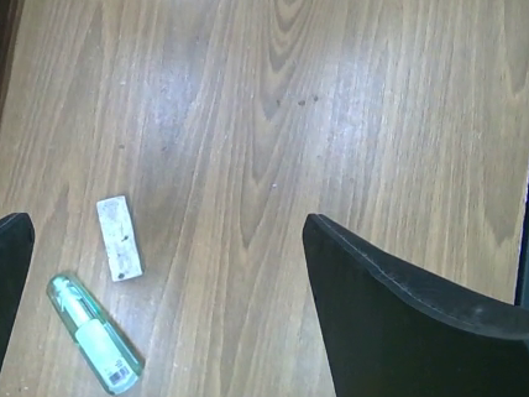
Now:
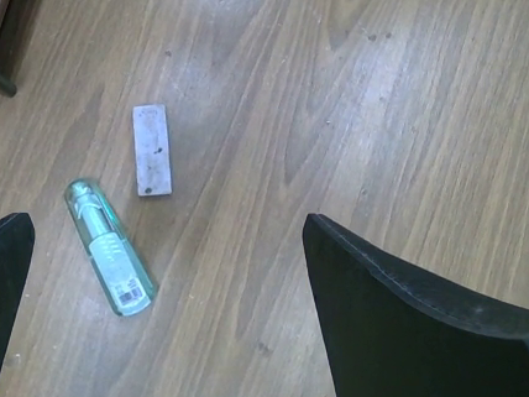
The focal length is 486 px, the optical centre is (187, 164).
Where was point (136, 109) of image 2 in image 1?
[99, 204]
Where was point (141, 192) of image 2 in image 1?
[115, 278]
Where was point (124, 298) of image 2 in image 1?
[113, 378]
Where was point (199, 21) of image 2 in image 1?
[145, 113]
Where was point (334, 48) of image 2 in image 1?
[269, 118]
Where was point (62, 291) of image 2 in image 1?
[57, 379]
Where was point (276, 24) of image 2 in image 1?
[214, 104]
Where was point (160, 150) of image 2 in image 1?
[126, 237]
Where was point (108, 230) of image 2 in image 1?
[90, 317]
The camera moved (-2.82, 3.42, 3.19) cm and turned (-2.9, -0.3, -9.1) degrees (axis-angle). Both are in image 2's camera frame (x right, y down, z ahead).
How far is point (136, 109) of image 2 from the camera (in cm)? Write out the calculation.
In image 1: (99, 204)
Lens distortion: small
Corrected for the turn = (99, 204) rotated by (2.9, 0.3, 9.1) degrees = (99, 165)
Shift in y = 165 − 109 = 56 px
Pixels from centre = 165 − 164 = 1 px
Depth = (focal length × move down − pixels from centre × move ahead) / shift = (486 × 3.42 − 1 × 3.19) / 56 = (1662.12 − 3.19) / 56 = 1658.93 / 56 = 29.6 cm
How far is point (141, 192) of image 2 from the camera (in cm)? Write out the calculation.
In image 1: (115, 278)
Lens distortion: small
Corrected for the turn = (115, 278) rotated by (2.9, 0.3, 9.1) degrees = (103, 240)
Shift in y = 240 − 192 = 48 px
Pixels from centre = 240 − 164 = 76 px
Depth = (focal length × move down − pixels from centre × move ahead) / shift = (486 × 3.42 − 76 × 3.19) / 48 = (1662.12 − 242.44) / 48 = 1419.68 / 48 = 29.6 cm
